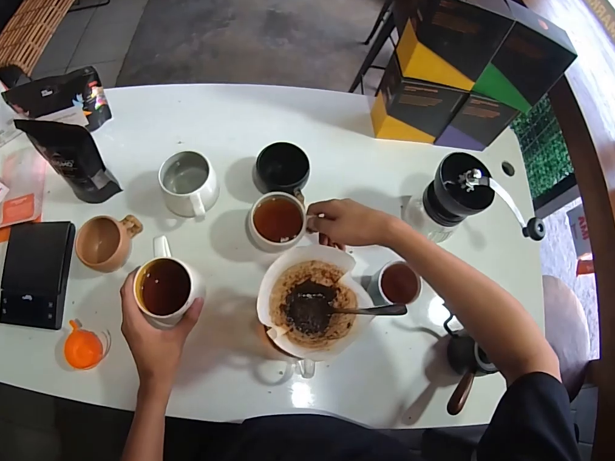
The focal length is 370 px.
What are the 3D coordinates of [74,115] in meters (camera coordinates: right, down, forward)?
(-0.408, -0.226, 0.557)

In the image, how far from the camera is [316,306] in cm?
41.2

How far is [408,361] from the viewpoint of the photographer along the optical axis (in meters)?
0.540

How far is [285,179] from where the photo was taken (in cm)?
57.5

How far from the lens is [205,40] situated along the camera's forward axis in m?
1.982

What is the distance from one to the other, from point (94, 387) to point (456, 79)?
0.730 m

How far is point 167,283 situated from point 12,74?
239.5 cm

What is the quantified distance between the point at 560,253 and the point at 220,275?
2.108 metres

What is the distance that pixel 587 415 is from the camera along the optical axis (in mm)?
909

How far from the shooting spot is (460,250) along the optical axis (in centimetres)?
62.8

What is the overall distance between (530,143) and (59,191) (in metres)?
1.599

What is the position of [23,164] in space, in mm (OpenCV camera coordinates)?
(-548, -152, 572)

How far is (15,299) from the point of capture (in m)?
0.472

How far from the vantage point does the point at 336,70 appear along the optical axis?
1979 mm

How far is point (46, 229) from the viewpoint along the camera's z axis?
0.511 metres

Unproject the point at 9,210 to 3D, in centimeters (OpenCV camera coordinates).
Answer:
(-55.1, -6.0, 53.8)

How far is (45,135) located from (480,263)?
73.2cm

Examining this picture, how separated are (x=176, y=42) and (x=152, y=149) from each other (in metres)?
1.738
